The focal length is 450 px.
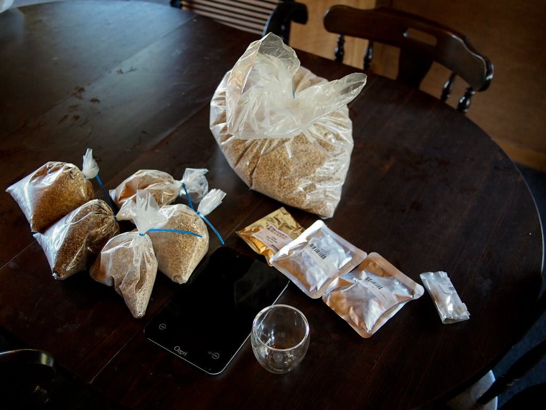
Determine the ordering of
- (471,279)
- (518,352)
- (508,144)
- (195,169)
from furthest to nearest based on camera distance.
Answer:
(508,144)
(518,352)
(195,169)
(471,279)

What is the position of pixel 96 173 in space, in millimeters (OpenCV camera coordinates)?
(-356, -63, 914)

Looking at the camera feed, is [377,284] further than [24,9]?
No

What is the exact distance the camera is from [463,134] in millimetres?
1123

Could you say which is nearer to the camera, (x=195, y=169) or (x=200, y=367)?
(x=200, y=367)

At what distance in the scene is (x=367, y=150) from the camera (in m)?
1.07

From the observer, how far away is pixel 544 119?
6.54 ft

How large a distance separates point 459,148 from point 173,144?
2.23 ft

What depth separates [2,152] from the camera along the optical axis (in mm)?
1050

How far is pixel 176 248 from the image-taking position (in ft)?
2.58

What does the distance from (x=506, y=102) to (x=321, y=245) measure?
63.4 inches

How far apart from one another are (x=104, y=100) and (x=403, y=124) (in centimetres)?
78

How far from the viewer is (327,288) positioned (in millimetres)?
784

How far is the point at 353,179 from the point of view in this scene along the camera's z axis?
1.00 metres

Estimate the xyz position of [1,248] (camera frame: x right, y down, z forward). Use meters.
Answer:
(-0.51, 0.08, 0.85)

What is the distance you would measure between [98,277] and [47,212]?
0.16 metres

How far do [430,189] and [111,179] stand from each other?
0.69 meters

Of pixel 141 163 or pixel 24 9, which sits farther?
pixel 24 9

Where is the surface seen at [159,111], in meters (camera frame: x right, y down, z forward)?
(-0.29, -0.24, 1.17)

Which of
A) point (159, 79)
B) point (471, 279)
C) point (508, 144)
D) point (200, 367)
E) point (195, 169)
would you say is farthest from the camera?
point (508, 144)

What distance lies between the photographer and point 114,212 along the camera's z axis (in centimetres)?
92

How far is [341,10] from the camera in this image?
4.56 feet

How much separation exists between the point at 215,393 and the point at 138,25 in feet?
4.13
